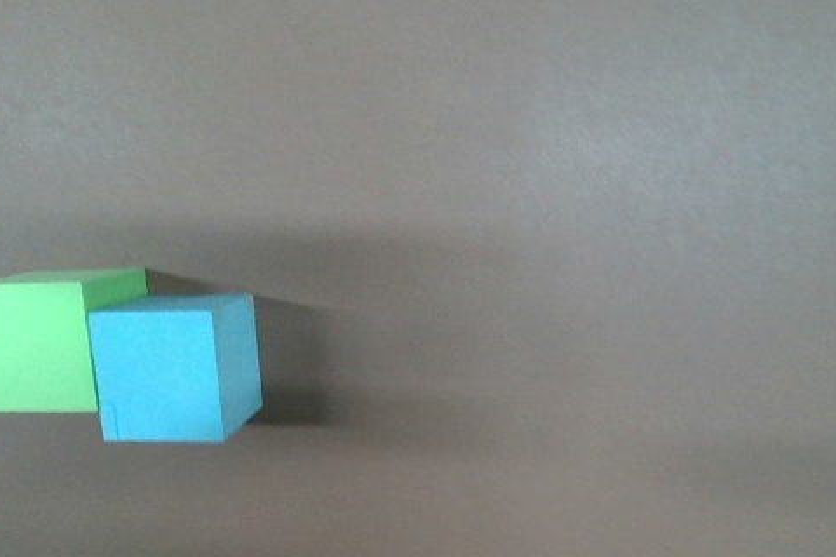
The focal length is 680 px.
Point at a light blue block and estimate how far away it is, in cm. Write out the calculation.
Location: (176, 368)
Edges: (94, 371), (257, 367)
Size in the image = √((257 - 94)² + (371 - 367)²) = 163 px
Real size ≈ 7.6 cm
Distance from the camera = focal length × real size / size in the image = 680 × 7.6 / 163 = 31.7 cm
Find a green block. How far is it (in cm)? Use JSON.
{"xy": [26, 329], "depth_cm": 29.9}
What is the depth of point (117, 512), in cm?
38.5
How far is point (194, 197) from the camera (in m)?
0.34
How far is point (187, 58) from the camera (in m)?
0.33
